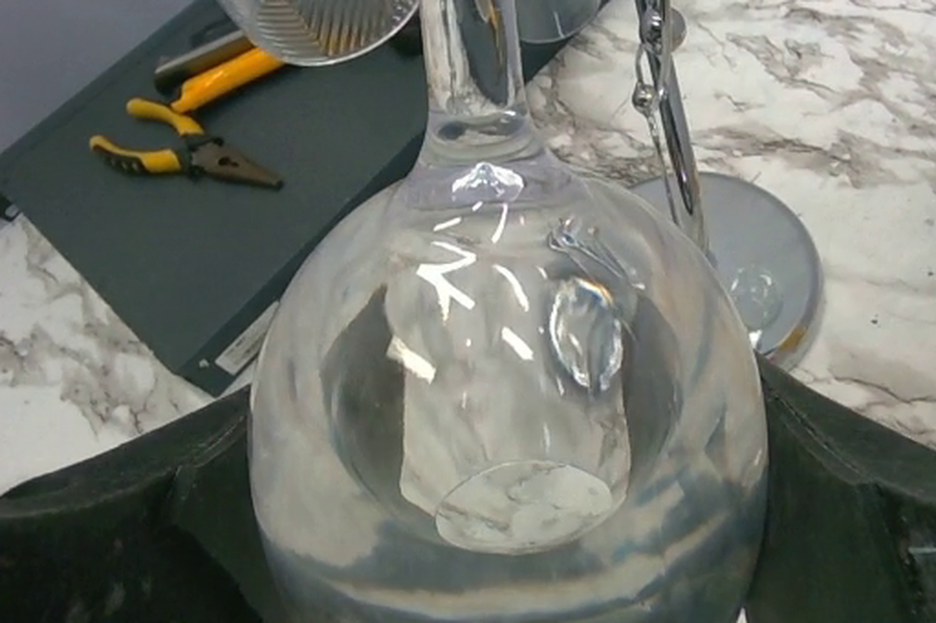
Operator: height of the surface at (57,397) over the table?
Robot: It's 0.0 centimeters up.
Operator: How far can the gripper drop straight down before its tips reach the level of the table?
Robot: The drop is 23.9 centimeters.
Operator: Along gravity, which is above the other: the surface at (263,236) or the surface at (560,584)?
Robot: The surface at (560,584) is higher.
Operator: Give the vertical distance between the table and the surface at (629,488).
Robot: It's 29.8 centimeters up.
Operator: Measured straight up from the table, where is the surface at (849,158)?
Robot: It's 0.0 centimeters up.
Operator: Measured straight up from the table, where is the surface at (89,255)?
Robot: Its height is 4.5 centimeters.
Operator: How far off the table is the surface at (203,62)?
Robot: Its height is 6.4 centimeters.
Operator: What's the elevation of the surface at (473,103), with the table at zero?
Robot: It's 30.7 centimeters up.
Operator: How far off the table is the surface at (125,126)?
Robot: Its height is 4.8 centimeters.
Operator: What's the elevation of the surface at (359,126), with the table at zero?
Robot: Its height is 4.5 centimeters.
